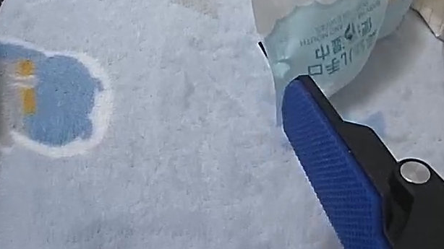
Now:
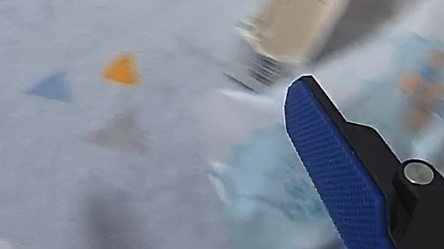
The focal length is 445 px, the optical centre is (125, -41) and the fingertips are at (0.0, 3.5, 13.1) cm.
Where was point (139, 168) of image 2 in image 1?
[209, 26]
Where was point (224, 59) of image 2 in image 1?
out of view
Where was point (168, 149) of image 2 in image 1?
[232, 19]
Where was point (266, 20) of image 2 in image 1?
out of view
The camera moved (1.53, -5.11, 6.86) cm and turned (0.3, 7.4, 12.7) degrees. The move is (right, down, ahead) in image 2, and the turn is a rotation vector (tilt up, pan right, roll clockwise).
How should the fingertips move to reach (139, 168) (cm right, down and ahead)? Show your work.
Match in image 1: (209, 26)
Lens distortion: too large to triangulate
Depth by eye: about 15.5 cm
Right of the camera: about 0.6 cm
Down from the camera: about 7.9 cm
Offset = (right, down, depth) - fingertips = (0.6, 7.9, 15.5) - (0.0, 3.5, 13.1) = (0.6, 4.4, 2.4) cm
Between the fingers? no
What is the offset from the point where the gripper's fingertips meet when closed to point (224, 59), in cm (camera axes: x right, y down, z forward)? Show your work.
Match in image 1: out of view, so can't triangulate
Depth by eye: about 18.4 cm
Right of the camera: about 4.3 cm
Down from the camera: about 4.3 cm
Offset = (right, down, depth) - fingertips = (4.3, 4.3, 18.4) - (0.0, 3.5, 13.1) = (4.3, 0.8, 5.3) cm
Between the fingers? no
